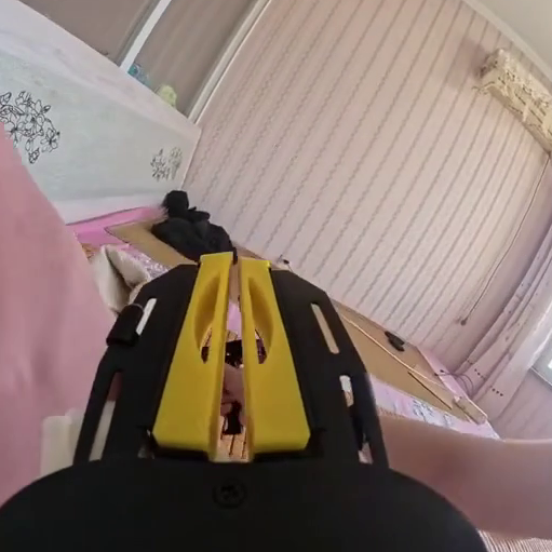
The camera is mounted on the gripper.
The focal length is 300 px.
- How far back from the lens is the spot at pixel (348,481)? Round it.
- Close to 5 cm.
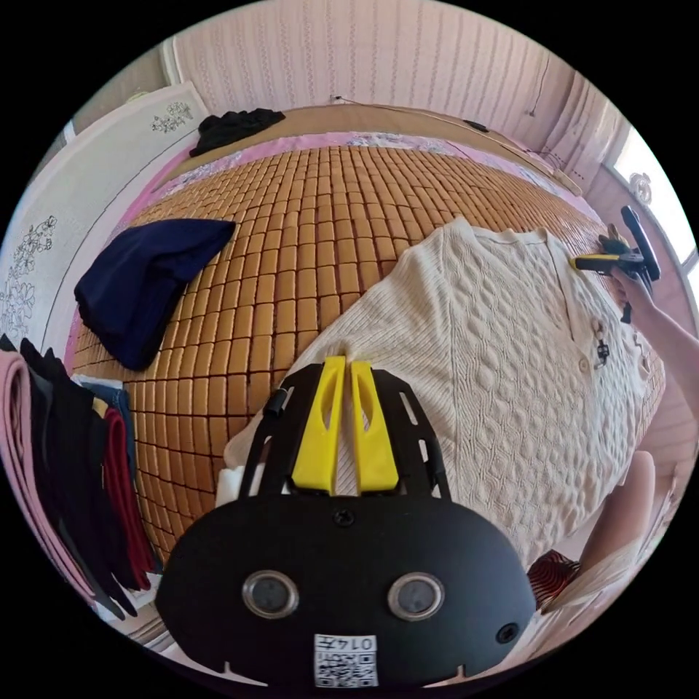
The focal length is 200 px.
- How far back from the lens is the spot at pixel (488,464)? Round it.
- Close to 16 cm.
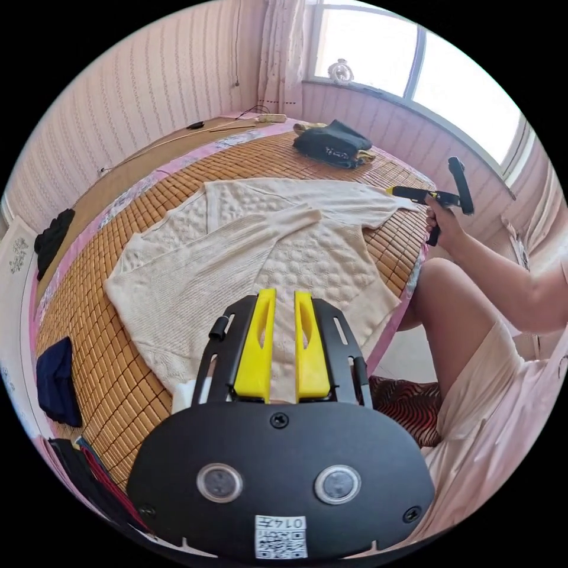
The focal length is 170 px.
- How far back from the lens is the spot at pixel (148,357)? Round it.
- Close to 22 cm.
